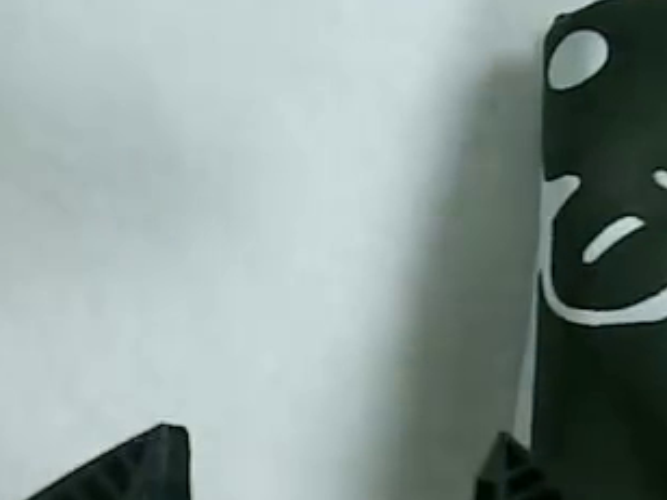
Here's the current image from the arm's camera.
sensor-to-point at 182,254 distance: 8 inches.
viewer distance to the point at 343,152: 8 inches.
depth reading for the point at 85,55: 7 inches.
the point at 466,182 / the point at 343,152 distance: 1 inch.
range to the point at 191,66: 7 inches.
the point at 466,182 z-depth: 8 inches.
